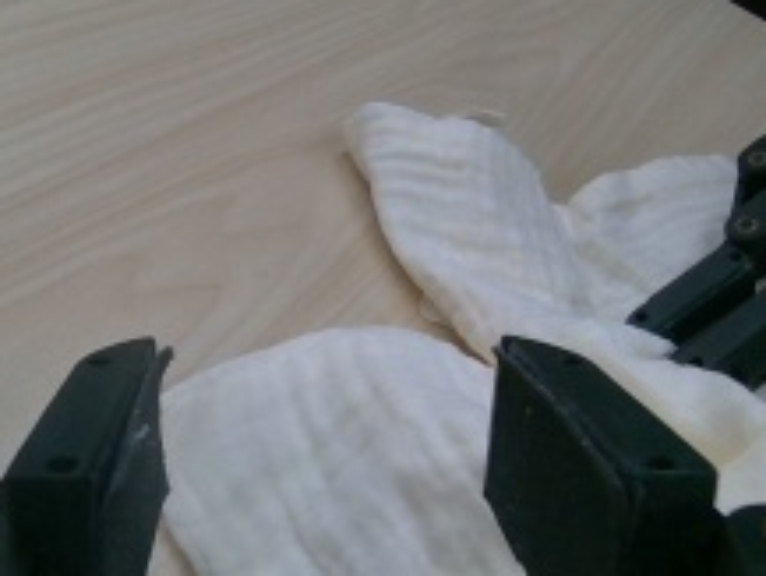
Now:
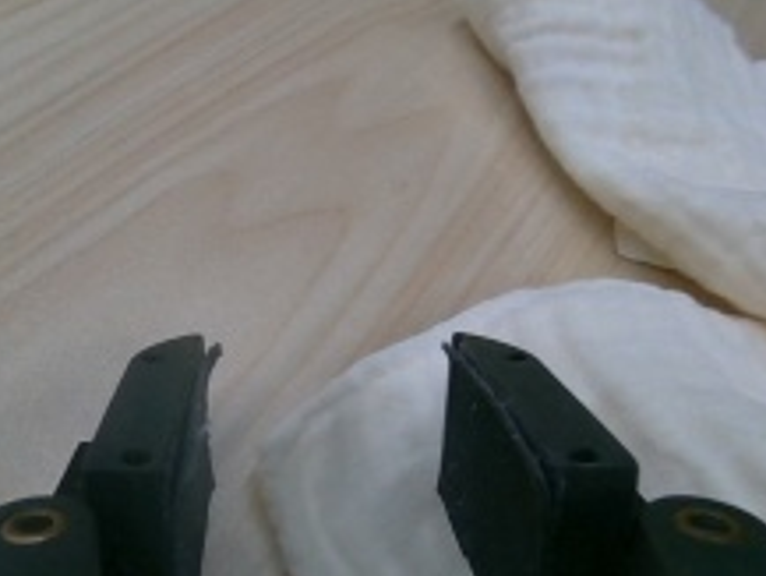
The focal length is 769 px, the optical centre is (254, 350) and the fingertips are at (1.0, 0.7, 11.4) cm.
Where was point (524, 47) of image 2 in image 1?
[377, 166]
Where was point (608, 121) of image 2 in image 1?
[429, 225]
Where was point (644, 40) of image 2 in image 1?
[464, 170]
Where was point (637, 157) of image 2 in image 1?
[446, 253]
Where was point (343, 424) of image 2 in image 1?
[200, 406]
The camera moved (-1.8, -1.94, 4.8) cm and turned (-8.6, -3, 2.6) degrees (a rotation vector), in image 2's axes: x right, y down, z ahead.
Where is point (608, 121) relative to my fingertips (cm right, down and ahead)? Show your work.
In image 1: (429, 225)
Lens distortion: small
With the camera's turn undone = (429, 225) rotated by (8.6, 3, -2.6) degrees = (471, 91)
Parallax in x = 471 − 608 = -137 px
Pixels from centre = 471 − 254 = 217 px
Depth = (focal length × move right − pixels from centre × move ahead) / parallax = (769 × (-1.8) − 217 × 4.8) / (-137) = (-1384.2 − 1041.6) / (-137) = -2425.8 / (-137) = 17.7 cm
Right of the camera = (x − centre x) × depth / focal length = (608 − 254) × 17.7 / 769 = 8.1 cm
Down from the camera = (y − centre y) × depth / focal length = (121 − 350) × 17.7 / 769 = -5.3 cm
Offset = (right, down, depth) − fingertips = (8.1, -5.3, 17.7) − (1.0, 0.7, 11.4) = (7.1, -6.0, 6.3) cm
If I closed now, would that point be between the fingertips? no
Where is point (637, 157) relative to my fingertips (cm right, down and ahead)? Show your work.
In image 1: (446, 253)
Lens distortion: small
With the camera's turn undone = (446, 253) rotated by (8.6, 3, -2.6) degrees = (489, 120)
Parallax in x = 489 − 637 = -148 px
Pixels from centre = 489 − 254 = 235 px
Depth = (focal length × move right − pixels from centre × move ahead) / parallax = (769 × (-1.8) − 235 × 4.8) / (-148) = (-1384.2 − 1128) / (-148) = -2512.2 / (-148) = 17.0 cm
Right of the camera = (x − centre x) × depth / focal length = (637 − 254) × 17.0 / 769 = 8.5 cm
Down from the camera = (y − centre y) × depth / focal length = (157 − 350) × 17.0 / 769 = -4.3 cm
Offset = (right, down, depth) − fingertips = (8.5, -4.3, 17.0) − (1.0, 0.7, 11.4) = (7.5, -5.0, 5.6) cm
If I closed now, would that point be between the fingertips? no
